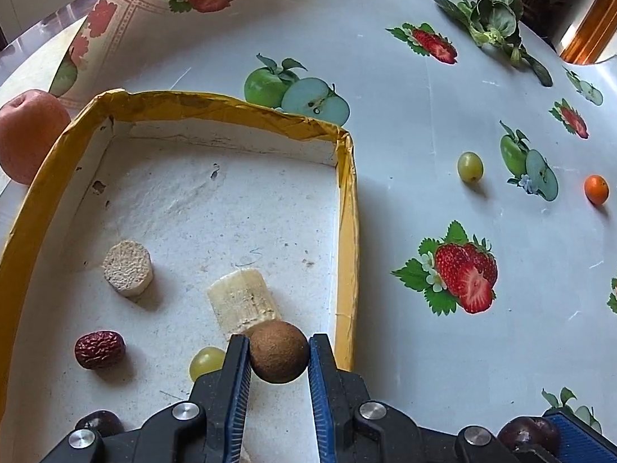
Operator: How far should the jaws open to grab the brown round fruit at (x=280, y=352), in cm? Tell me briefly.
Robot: The brown round fruit at (x=280, y=352) is approximately 2.0cm in width.
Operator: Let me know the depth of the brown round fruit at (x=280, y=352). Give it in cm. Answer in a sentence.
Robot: The distance from the camera to the brown round fruit at (x=280, y=352) is 11.0cm.
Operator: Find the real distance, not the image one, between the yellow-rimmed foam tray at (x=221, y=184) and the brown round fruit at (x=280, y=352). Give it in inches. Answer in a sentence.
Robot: As the crow flies, the yellow-rimmed foam tray at (x=221, y=184) to the brown round fruit at (x=280, y=352) is 6.0in.
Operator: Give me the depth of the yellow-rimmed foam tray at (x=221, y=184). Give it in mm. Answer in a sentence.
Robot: The camera sees the yellow-rimmed foam tray at (x=221, y=184) at a depth of 234mm.
